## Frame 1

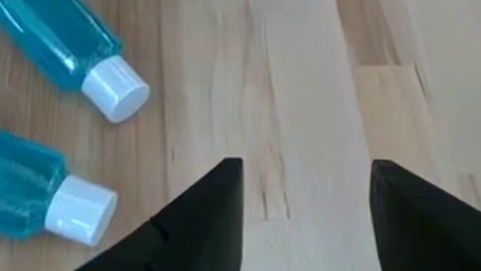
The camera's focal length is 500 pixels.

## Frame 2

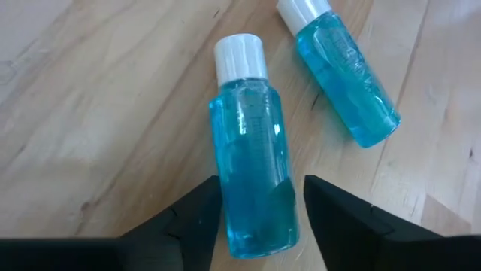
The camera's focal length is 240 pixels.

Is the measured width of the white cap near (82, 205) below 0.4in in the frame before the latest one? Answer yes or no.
No.
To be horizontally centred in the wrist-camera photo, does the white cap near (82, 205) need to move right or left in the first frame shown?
Right.
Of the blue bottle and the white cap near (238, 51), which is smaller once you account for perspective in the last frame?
The white cap.
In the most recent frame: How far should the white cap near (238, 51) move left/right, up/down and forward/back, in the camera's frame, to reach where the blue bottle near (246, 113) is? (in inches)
Right 0.1in, down 1.0in, back 0.2in.
